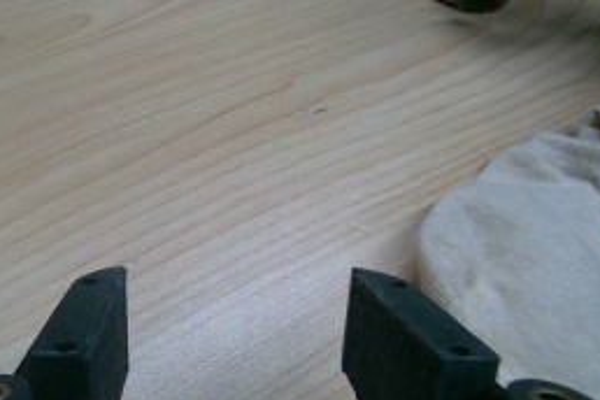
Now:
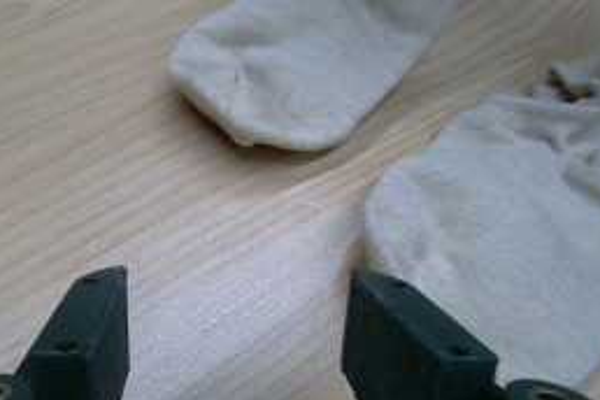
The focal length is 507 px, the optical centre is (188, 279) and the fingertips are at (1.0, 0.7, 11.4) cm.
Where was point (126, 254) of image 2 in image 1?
[188, 264]
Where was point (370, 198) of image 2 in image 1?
[426, 226]
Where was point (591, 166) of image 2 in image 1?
out of view
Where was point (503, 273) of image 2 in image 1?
[551, 305]
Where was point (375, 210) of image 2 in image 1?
[430, 238]
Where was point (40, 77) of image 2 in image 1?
[103, 88]
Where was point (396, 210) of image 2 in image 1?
[449, 239]
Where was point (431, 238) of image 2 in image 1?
[479, 267]
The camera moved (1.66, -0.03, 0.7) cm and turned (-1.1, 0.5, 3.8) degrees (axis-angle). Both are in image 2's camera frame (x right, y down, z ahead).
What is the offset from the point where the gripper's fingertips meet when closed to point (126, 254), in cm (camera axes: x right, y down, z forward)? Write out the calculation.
Same point in image 1: (188, 264)
Lens distortion: small
Corrected for the turn = (188, 264) rotated by (1.1, -0.5, -3.8) degrees = (182, 254)
Parallax in x = 182 − 126 = 56 px
Pixels from centre = 182 − 188 = -6 px
Depth = (focal length × move right − pixels from centre × move ahead) ÷ parallax = (507 × 1.66 − (-6) × 0.7) ÷ 56 = (841.62 − (-4.2)) ÷ 56 = 845.82 ÷ 56 = 15.1 cm
Right of the camera = (x − centre x) × depth ÷ focal length = (126 − 188) × 15.1 ÷ 507 = -1.8 cm
Down from the camera = (y − centre y) × depth ÷ focal length = (254 − 279) × 15.1 ÷ 507 = -0.7 cm
Offset = (right, down, depth) − fingertips = (-1.8, -0.7, 15.1) − (1.0, 0.7, 11.4) = (-2.8, -1.4, 3.7) cm
Would the fingertips close on that exact spot? no
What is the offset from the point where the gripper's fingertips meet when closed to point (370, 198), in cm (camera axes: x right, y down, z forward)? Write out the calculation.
Same point in image 1: (426, 226)
Lens distortion: small
Corrected for the turn = (426, 226) rotated by (1.1, -0.5, -3.8) degrees = (417, 201)
Parallax in x = 417 − 370 = 47 px
Pixels from centre = 417 − 188 = 229 px
Depth = (focal length × move right − pixels from centre × move ahead) ÷ parallax = (507 × 1.66 − 229 × 0.7) ÷ 47 = (841.62 − 160.3) ÷ 47 = 681.32 ÷ 47 = 14.5 cm
Right of the camera = (x − centre x) × depth ÷ focal length = (370 − 188) × 14.5 ÷ 507 = 5.2 cm
Down from the camera = (y − centre y) × depth ÷ focal length = (198 − 279) × 14.5 ÷ 507 = -2.3 cm
Offset = (right, down, depth) − fingertips = (5.2, -2.3, 14.5) − (1.0, 0.7, 11.4) = (4.2, -3.0, 3.1) cm
Would the fingertips close on that exact spot? no
